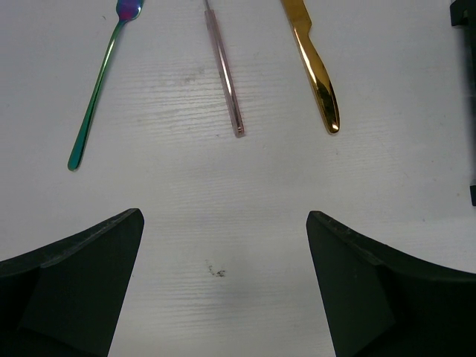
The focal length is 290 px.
The Euclidean distance from the gripper fingertips to the gold knife near <316, 82> is 17.9 cm.
